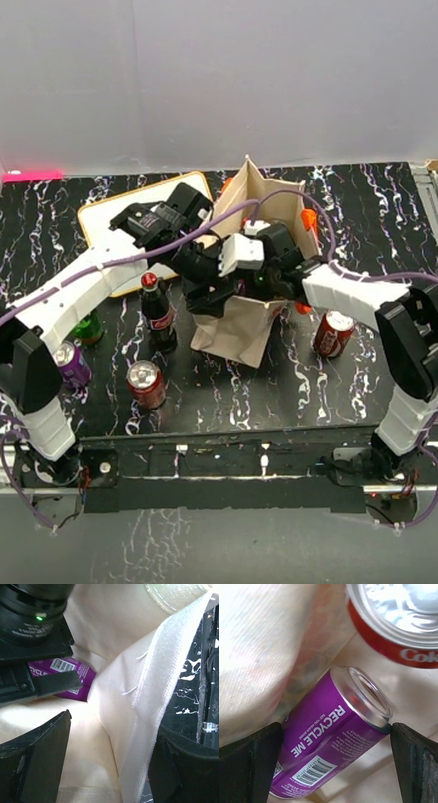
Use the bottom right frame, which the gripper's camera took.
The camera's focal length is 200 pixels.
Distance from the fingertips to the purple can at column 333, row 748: 0.9 inches.
